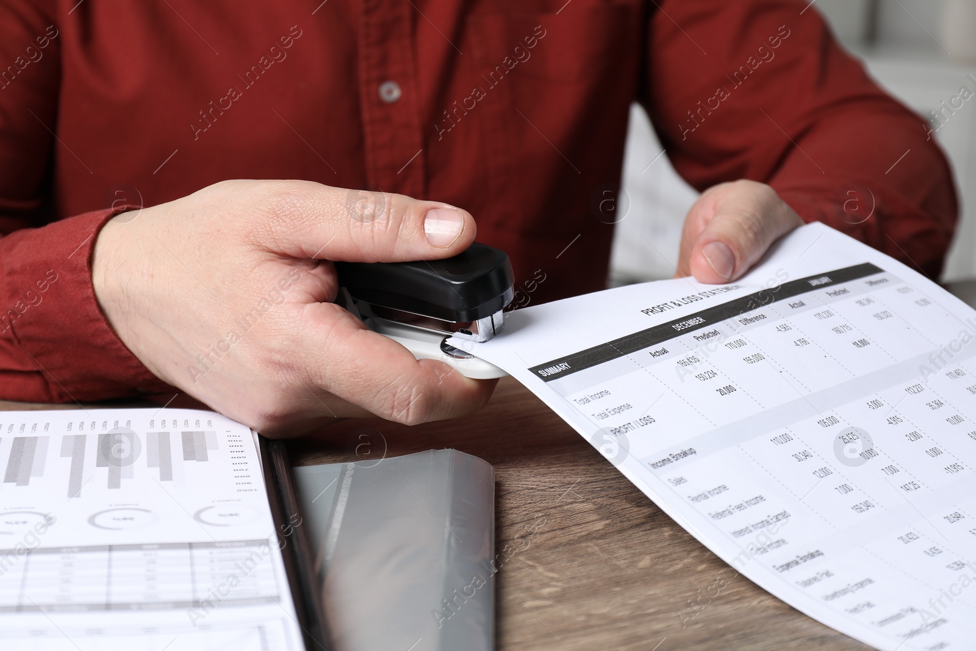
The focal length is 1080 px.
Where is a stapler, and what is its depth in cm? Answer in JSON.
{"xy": [434, 302], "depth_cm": 33.6}
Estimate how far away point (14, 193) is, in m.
0.494
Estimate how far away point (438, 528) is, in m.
0.304
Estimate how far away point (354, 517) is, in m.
0.309
